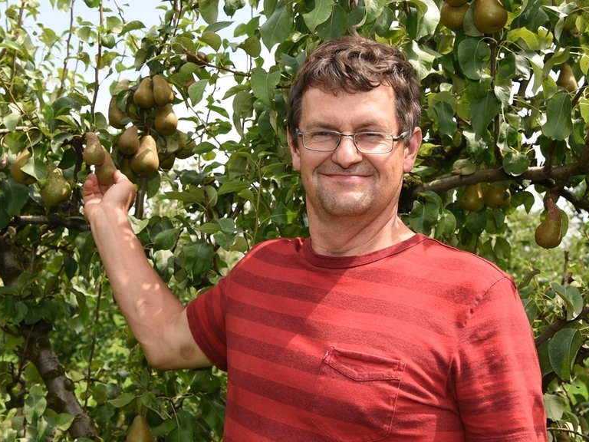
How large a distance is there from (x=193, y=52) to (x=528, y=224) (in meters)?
5.14

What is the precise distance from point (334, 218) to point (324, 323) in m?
0.21

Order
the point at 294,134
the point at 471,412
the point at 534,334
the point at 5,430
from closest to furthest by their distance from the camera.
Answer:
the point at 471,412 → the point at 294,134 → the point at 5,430 → the point at 534,334

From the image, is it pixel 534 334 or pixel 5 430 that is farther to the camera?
pixel 534 334

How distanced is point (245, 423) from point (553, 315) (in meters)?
1.41

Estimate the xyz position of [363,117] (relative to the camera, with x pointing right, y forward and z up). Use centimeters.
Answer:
(13, 144, 20)

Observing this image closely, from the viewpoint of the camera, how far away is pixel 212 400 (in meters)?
2.20

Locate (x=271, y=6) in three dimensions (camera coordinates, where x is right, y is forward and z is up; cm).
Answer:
(-5, 166, 48)

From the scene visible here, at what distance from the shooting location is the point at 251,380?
4.94 ft

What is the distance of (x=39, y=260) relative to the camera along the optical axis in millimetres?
2805

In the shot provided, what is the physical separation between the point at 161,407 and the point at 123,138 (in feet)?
2.59

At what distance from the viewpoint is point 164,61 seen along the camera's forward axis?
7.23ft

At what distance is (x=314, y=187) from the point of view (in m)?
1.49

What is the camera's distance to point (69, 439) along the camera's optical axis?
2.41 m

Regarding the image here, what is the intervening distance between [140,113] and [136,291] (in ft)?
2.02

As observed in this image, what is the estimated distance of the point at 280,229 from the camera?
220cm

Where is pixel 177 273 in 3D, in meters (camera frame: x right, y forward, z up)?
(-0.32, 2.03, -0.14)

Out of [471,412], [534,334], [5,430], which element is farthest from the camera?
[534,334]

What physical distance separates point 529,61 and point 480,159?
12.9 inches

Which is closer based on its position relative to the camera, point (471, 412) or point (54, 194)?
point (471, 412)

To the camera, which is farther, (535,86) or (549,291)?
(549,291)

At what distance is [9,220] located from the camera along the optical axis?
214 centimetres

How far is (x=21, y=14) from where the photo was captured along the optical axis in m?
2.87
